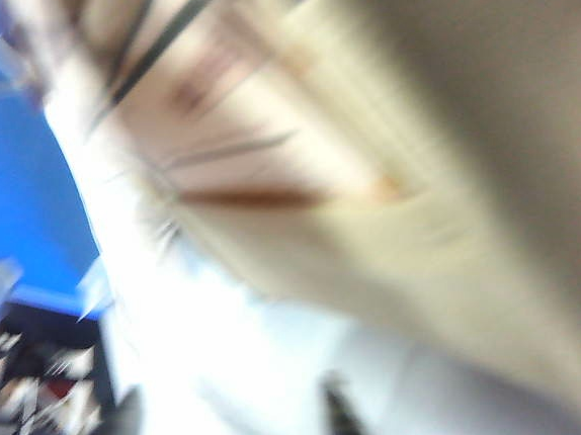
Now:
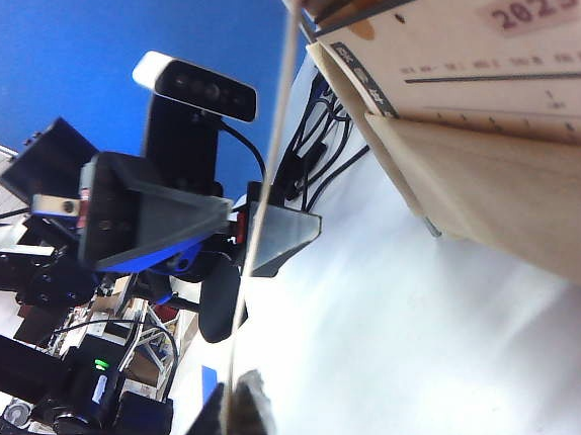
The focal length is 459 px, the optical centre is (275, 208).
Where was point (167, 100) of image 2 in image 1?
moved
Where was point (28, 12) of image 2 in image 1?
out of view
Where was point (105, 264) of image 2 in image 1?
moved
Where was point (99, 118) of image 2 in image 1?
out of view
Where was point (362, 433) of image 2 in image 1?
out of view
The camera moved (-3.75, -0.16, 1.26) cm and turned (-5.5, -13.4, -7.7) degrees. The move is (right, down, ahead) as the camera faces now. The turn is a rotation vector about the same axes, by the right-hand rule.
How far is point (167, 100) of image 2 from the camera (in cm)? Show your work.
Same point in image 1: it moved, so can't triangulate
Estimated depth ≈ 26.0 cm
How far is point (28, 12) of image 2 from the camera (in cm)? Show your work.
Same point in image 1: out of view, so can't triangulate
Estimated depth ≈ 49.3 cm
